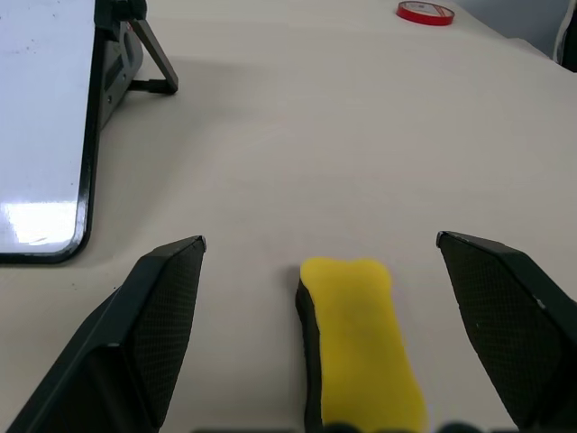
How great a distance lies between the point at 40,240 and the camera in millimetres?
149

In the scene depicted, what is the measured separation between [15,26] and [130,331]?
0.592ft

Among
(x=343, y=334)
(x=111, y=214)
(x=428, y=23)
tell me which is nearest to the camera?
(x=343, y=334)

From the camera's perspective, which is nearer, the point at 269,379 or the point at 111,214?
the point at 269,379

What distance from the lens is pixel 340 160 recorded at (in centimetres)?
23.8

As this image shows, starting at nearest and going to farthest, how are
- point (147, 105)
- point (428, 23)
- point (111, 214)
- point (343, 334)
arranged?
point (343, 334) → point (111, 214) → point (147, 105) → point (428, 23)

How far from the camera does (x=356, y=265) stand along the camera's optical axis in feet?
0.503

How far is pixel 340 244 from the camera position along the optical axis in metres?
0.185

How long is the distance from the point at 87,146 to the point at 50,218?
35 millimetres

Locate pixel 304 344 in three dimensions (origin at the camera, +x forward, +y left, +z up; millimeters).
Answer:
(145, -8, -52)

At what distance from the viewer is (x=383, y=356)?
12.7 centimetres

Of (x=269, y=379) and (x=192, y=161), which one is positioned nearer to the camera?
(x=269, y=379)

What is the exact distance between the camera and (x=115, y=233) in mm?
174

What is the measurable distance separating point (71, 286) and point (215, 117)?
0.496ft

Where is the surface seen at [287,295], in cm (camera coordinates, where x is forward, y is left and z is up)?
(16.1, -0.1, -3.6)

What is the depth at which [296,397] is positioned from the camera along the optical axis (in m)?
0.130

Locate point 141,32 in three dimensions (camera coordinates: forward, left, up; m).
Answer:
(0.190, 0.077, 0.099)

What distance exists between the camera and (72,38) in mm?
166

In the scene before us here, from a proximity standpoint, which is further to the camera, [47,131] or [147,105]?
[147,105]

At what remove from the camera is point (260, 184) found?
0.211 meters

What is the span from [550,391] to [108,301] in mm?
83

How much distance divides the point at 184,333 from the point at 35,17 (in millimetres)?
173
